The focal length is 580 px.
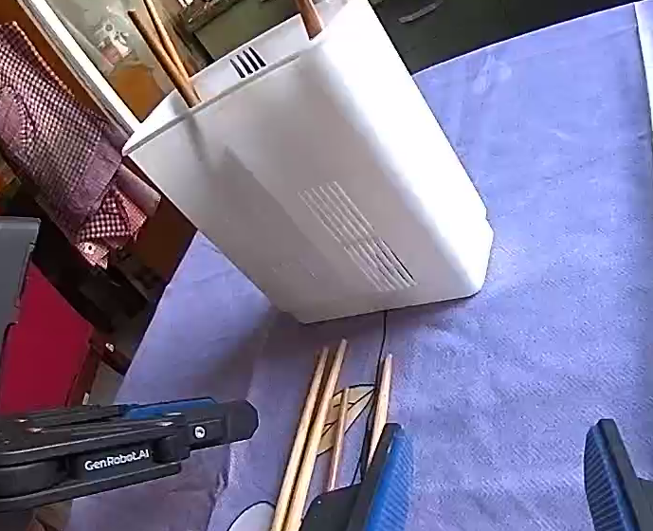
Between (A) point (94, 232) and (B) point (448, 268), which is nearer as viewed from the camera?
(B) point (448, 268)

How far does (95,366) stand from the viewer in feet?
4.828

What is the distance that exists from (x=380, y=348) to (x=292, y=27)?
0.174 meters

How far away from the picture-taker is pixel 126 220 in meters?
1.499

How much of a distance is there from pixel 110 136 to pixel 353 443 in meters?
1.286

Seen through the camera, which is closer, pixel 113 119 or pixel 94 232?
pixel 113 119

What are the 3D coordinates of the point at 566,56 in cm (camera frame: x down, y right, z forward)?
(-16.9, 18.0, 41.3)

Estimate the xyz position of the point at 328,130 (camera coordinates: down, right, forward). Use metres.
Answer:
(-0.055, -0.001, 0.237)

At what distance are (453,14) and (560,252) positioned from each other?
63.58 inches

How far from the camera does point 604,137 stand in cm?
32.0

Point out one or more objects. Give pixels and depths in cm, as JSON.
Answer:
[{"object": "red chair", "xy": [57, 343], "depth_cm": 137.2}, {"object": "holder", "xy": [324, 189], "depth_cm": 26.6}, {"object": "hanging checked cloth", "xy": [33, 120], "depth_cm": 124.2}, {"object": "loose chopsticks", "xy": [324, 425], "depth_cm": 30.2}]

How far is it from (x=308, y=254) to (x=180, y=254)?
1.346m

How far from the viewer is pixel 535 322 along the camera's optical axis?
26.0 centimetres

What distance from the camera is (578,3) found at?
63.46 inches

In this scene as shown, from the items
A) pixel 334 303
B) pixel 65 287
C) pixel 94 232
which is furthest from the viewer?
pixel 65 287

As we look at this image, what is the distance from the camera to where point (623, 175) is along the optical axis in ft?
0.950

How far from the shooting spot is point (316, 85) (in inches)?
8.72

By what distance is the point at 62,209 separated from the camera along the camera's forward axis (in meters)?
1.386
